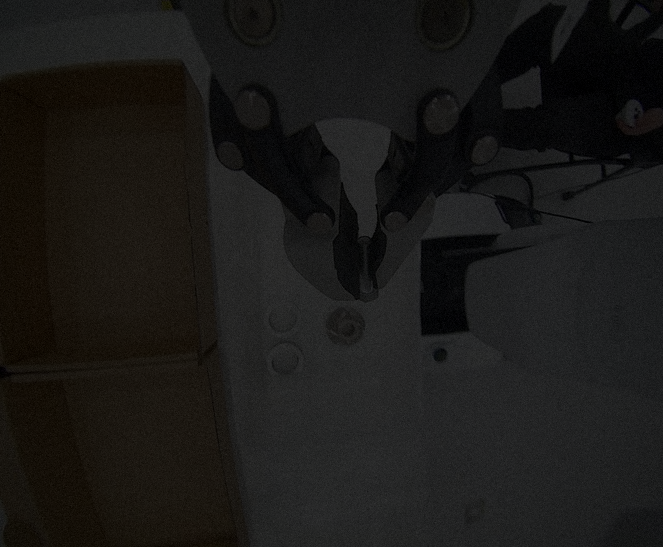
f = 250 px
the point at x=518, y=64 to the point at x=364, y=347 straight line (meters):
1.060
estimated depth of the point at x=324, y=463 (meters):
0.366
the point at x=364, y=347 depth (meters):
0.374
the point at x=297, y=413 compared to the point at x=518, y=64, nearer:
point at x=297, y=413
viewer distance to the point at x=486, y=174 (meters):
1.052
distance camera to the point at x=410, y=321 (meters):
0.392
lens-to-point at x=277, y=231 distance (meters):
0.337
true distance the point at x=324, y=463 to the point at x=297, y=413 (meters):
0.095
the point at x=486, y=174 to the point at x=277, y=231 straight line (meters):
1.065
